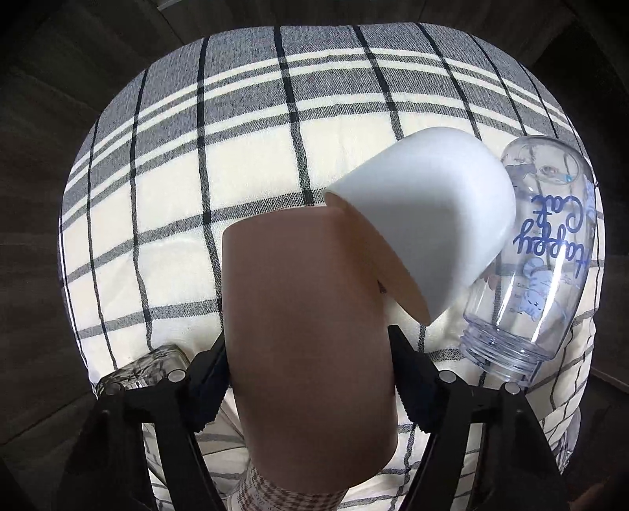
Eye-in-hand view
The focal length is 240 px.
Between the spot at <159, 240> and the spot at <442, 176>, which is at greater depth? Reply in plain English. Probably the spot at <159, 240>.
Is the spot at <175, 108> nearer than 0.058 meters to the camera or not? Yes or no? No
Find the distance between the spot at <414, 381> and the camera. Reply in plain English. Roughly 0.076 meters.
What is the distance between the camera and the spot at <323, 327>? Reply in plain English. Estimated at 0.074 meters.
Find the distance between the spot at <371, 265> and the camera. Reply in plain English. I'd estimate 0.083 meters.
